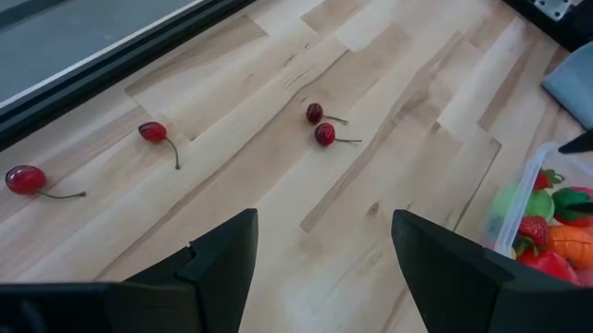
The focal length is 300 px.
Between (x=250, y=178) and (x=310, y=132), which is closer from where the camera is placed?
(x=250, y=178)

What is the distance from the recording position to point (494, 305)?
59 mm

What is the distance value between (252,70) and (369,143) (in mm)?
157

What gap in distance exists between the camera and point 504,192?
1.111 feet

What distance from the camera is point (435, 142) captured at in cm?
36.4

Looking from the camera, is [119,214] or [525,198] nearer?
[119,214]

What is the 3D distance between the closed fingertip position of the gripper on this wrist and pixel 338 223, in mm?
193

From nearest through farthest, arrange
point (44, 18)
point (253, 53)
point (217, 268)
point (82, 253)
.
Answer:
point (217, 268) → point (82, 253) → point (253, 53) → point (44, 18)

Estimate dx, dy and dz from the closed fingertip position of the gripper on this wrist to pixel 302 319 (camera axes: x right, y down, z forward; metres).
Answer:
(-0.007, 0.110, 0.148)

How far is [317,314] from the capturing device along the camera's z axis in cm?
26.2

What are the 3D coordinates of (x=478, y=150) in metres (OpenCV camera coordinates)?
(0.227, -0.025, 0.376)

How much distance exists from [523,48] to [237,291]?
0.59 metres

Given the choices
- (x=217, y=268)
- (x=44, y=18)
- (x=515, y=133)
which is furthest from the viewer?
(x=44, y=18)

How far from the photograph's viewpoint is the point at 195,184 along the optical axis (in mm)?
280

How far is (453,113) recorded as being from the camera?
38.9cm

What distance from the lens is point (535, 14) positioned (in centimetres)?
50.2

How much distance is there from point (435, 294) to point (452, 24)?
1.646ft

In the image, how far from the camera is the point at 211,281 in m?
0.06

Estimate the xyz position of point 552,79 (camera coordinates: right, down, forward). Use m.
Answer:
(0.382, -0.137, 0.446)

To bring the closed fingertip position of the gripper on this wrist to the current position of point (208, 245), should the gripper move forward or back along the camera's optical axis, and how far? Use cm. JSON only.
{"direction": "back", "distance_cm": 3.5}

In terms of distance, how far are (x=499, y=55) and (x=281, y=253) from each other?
45.1cm

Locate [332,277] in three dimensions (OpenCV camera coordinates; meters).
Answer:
(0.031, 0.099, 0.276)

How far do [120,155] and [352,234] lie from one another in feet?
0.76

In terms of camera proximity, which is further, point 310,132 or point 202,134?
point 310,132

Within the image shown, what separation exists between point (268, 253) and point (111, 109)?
0.671 ft

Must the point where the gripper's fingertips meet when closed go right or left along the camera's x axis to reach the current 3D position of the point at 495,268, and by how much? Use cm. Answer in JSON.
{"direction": "right", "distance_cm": 3.2}

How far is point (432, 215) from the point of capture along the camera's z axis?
1.066ft
